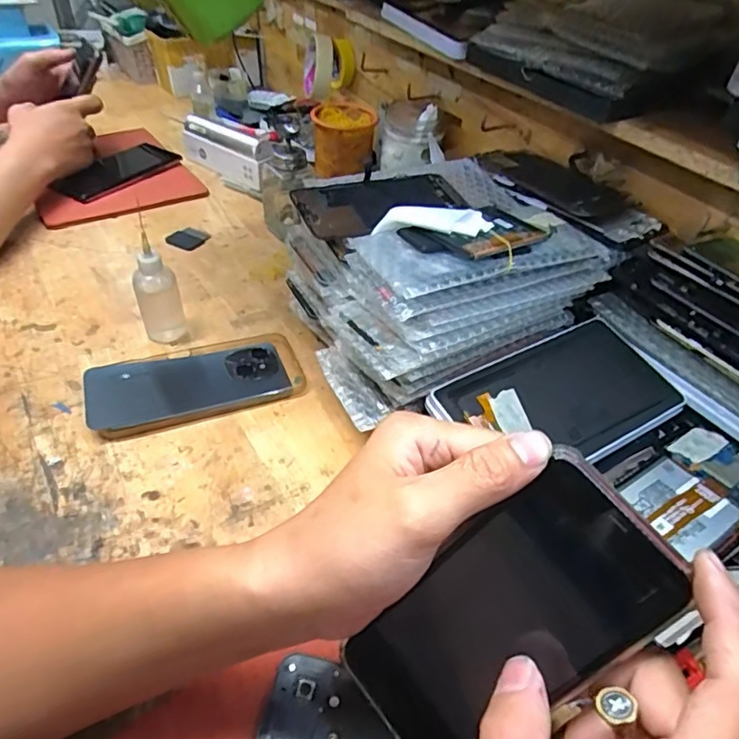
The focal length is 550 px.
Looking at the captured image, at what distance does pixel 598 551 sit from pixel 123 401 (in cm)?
36.4

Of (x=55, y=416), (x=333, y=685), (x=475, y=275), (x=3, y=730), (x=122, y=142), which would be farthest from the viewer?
(x=122, y=142)

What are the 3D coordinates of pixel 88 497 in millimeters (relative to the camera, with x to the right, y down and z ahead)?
(-198, 90, 387)

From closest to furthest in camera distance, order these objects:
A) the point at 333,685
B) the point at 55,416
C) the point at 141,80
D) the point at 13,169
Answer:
1. the point at 333,685
2. the point at 55,416
3. the point at 13,169
4. the point at 141,80

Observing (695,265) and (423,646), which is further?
(695,265)

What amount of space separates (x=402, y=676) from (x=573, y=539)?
109mm

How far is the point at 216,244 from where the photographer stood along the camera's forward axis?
0.637 metres

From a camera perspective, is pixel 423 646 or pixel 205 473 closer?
pixel 423 646

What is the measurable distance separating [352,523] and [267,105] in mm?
858

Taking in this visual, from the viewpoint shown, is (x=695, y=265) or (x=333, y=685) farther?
(x=695, y=265)

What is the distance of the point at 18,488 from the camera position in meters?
0.389

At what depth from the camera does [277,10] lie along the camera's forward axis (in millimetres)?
868

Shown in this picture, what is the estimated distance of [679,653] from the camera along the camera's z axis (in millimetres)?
211

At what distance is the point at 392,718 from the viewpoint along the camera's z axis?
0.257m

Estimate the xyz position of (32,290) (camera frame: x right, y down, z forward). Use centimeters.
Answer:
(-34.0, -7.9, 55.3)

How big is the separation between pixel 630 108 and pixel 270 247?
1.279 ft

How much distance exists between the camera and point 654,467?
14.95 inches

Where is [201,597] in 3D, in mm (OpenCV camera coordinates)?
(-69, 94, 226)

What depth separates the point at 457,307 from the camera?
14.91 inches

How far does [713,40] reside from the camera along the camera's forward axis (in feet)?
1.290

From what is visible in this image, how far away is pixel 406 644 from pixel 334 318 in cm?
23.6

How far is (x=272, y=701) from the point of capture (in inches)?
11.58

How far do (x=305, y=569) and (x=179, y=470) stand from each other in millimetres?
228
